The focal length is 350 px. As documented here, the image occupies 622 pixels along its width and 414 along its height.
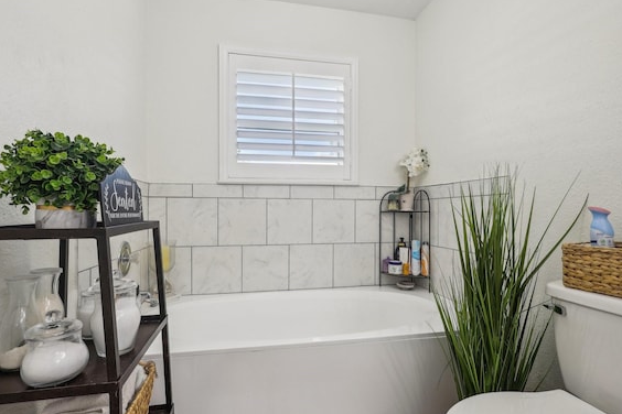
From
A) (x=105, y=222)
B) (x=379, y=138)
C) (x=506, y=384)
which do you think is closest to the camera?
(x=105, y=222)

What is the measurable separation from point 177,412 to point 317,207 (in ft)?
4.68

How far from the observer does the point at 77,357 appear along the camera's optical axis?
27.7 inches

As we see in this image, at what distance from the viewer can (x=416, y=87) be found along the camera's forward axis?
2567 mm

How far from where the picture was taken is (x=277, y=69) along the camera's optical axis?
7.68ft

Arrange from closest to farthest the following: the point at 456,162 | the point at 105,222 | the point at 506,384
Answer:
1. the point at 105,222
2. the point at 506,384
3. the point at 456,162

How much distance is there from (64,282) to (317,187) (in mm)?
1616

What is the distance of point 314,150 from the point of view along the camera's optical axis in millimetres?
2381

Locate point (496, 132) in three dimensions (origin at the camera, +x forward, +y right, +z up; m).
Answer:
(1.78, 0.96, 0.38)

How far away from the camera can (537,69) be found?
153 cm

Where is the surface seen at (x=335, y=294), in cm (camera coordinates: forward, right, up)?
(228, 16, -58)

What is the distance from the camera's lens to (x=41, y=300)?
0.78 meters

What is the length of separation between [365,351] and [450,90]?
5.40 feet

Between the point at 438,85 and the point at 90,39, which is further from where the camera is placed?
the point at 438,85

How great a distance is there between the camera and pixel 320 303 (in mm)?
2275

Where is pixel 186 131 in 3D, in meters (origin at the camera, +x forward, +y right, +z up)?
(2.24, -0.79, 0.48)

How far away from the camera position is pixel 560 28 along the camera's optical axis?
142 cm

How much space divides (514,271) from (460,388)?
0.53 meters

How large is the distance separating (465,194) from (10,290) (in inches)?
78.7

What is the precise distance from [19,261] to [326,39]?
2.19m

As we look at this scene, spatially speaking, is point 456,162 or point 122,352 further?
point 456,162

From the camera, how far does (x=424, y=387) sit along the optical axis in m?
1.50

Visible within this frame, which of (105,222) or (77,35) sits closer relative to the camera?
(105,222)
